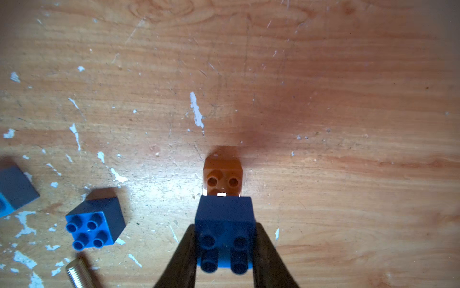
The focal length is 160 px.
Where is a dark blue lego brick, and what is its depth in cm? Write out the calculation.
Position in the image: (224, 218)
Opposite edges: (195, 234), (254, 236)
Size in the image = √((254 − 195)² + (236 − 234)²) = 59 px
True size ≈ 3.0 cm
Distance from the camera = focal length × true size ÷ size in the image = 160 × 3.0 ÷ 59 = 8.1 cm
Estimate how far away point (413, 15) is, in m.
0.124
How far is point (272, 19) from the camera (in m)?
0.121
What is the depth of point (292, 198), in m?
0.157
